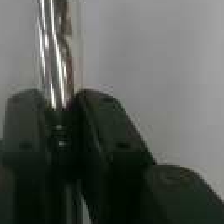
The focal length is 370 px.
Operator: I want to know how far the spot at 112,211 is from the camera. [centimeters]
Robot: 7.5 cm.
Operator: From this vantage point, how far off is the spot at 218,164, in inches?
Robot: 5.5 in.
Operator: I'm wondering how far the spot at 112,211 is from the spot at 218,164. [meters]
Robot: 0.075 m.
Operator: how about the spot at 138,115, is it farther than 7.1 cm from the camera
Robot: Yes.
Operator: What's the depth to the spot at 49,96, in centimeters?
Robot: 9.1 cm.
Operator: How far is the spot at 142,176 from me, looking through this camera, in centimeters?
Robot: 7.4 cm.
